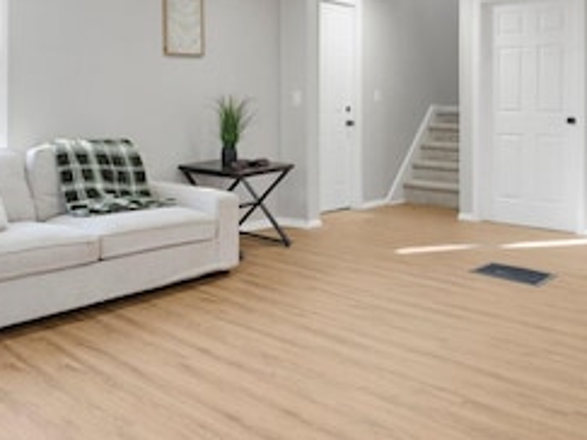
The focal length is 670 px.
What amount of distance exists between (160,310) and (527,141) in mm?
4096

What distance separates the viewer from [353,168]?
724 cm

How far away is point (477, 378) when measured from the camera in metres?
3.13

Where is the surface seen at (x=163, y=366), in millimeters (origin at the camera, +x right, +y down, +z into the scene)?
(-579, 616, 2975)

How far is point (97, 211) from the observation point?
3.83 metres

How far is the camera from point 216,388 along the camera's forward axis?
2.82 metres

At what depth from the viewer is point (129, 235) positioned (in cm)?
366

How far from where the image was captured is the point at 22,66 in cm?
381

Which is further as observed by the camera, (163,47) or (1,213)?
(163,47)

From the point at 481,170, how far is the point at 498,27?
132 centimetres

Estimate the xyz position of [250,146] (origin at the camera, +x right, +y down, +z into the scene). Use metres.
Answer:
(-0.39, -0.63, 5.72)

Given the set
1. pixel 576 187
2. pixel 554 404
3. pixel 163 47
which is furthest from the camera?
pixel 576 187

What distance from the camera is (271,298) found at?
404 cm

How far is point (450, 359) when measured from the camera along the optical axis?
3.32 meters

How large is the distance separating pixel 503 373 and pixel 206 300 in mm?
1533

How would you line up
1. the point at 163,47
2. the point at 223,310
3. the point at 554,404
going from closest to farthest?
1. the point at 554,404
2. the point at 223,310
3. the point at 163,47

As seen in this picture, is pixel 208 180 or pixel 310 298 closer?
pixel 310 298

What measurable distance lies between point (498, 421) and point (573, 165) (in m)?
4.06

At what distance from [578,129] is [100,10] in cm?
412

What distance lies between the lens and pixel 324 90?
22.3 feet

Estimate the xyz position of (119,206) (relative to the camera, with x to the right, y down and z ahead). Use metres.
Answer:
(-1.04, -0.08, 3.93)

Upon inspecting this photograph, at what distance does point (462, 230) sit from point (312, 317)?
2.91 meters

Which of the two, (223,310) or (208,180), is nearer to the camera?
(223,310)
